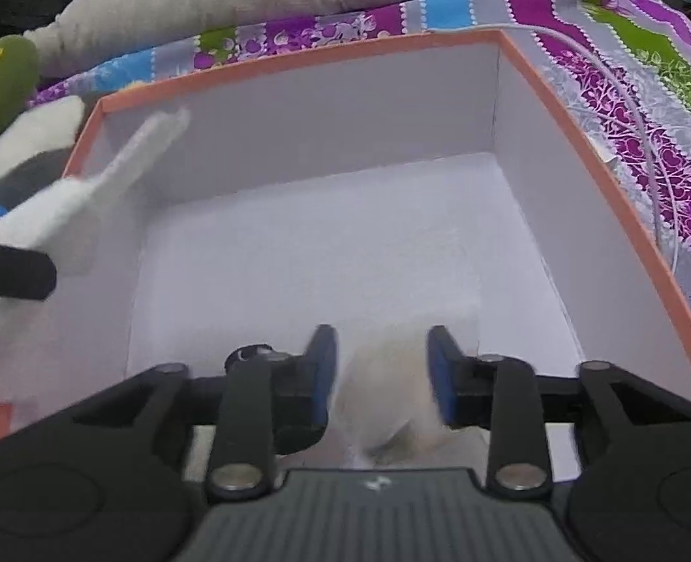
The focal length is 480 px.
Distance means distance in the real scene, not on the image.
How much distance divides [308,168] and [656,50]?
0.45 meters

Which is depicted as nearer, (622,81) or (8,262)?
(8,262)

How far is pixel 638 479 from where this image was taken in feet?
0.17

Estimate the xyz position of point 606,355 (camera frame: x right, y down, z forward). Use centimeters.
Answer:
(14.6, 4.6, 24.5)

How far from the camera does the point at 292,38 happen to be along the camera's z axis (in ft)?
1.72

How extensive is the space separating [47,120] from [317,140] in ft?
0.77

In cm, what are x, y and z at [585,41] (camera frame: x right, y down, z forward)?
(28.3, -27.7, 47.1)

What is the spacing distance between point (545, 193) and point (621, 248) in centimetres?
9.8

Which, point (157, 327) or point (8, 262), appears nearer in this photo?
point (8, 262)

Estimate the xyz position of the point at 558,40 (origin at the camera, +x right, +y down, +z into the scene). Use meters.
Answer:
(0.247, -0.276, 0.475)

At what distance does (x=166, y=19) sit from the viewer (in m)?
0.49

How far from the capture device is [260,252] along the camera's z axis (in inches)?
14.29

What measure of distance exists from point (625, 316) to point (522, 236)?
13.3 cm

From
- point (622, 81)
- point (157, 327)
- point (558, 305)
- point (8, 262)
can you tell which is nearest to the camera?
point (8, 262)

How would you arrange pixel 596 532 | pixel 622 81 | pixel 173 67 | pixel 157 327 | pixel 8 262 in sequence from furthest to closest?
pixel 173 67, pixel 622 81, pixel 157 327, pixel 8 262, pixel 596 532

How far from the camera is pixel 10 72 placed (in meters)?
0.32

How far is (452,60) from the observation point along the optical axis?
318 mm

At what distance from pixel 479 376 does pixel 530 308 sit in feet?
0.74

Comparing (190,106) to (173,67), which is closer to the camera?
(190,106)

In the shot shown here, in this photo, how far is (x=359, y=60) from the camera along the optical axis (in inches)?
12.46

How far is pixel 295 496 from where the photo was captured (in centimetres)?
5.7

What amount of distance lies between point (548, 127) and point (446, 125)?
114 mm

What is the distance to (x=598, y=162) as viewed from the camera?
214 millimetres
